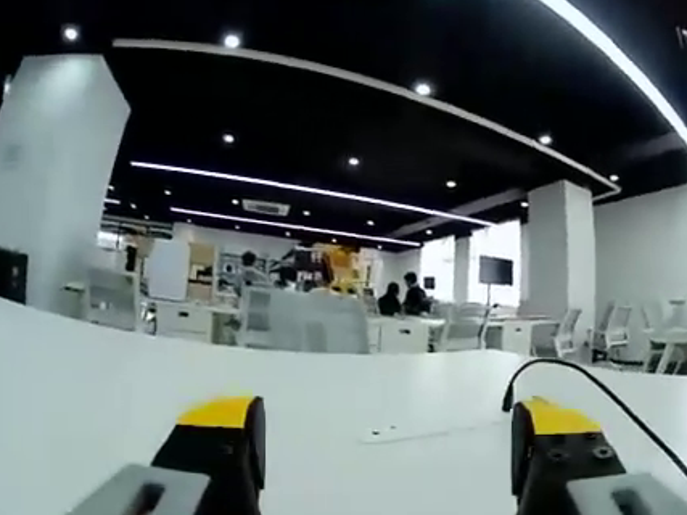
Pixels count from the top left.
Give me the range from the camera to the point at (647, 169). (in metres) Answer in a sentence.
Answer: The depth is 3.15 meters.
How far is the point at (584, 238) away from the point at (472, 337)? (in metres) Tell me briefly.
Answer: Roughly 2.55 meters in a straight line.
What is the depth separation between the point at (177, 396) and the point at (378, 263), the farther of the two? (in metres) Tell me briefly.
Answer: By about 5.05 meters.
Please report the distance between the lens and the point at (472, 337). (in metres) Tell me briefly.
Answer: Looks like 2.74 meters.
